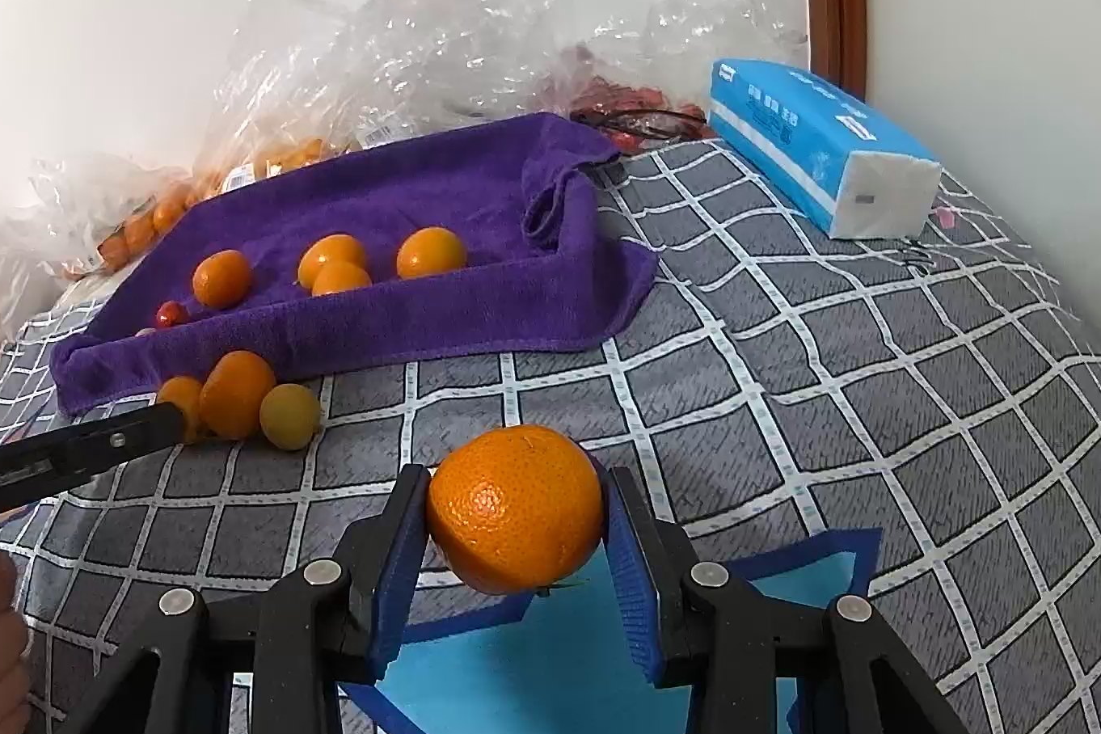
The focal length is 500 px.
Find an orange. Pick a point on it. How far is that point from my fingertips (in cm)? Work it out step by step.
Where the fingertips would meet: pixel (519, 489), depth ≈ 12.9 cm
Orange: pixel (513, 504), depth ≈ 9.9 cm
Ahead = object depth - fingertip depth = 9.9 - 12.9 = -3.0 cm
Right of the fingertips ≈ -0.1 cm
Down from the fingertips ≈ -0.6 cm
Straight-line distance = sqrt(ahead^2 + right^2 + down^2) = sqrt((-3.0)^2 + (-0.1)^2 + (-0.6)^2) = 3.1 cm
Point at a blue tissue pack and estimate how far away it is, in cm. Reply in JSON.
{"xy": [850, 168], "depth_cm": 19.0}
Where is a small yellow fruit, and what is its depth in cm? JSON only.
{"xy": [288, 409], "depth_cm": 18.4}
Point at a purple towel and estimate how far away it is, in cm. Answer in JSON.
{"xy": [545, 281], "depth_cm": 19.3}
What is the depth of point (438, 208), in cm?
32.0
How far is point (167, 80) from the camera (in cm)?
41.6
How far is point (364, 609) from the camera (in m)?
0.069
